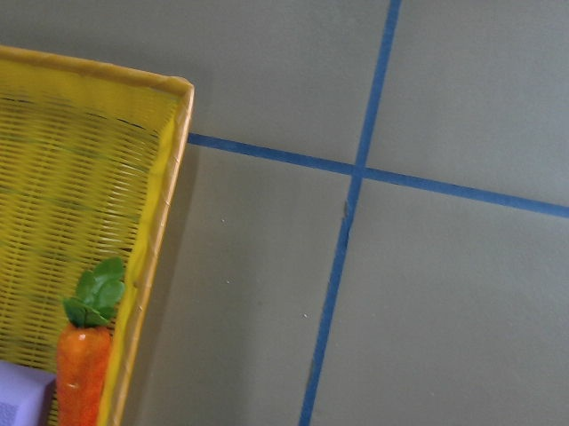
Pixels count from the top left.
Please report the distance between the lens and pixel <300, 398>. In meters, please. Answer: about 0.377 m
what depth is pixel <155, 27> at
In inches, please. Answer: about 15.1 in
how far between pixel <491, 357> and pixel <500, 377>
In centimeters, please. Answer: about 2.1 cm
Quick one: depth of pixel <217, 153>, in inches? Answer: about 14.9 in
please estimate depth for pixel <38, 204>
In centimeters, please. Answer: about 37.5 cm
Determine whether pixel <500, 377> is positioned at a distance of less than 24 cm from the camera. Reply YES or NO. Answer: NO
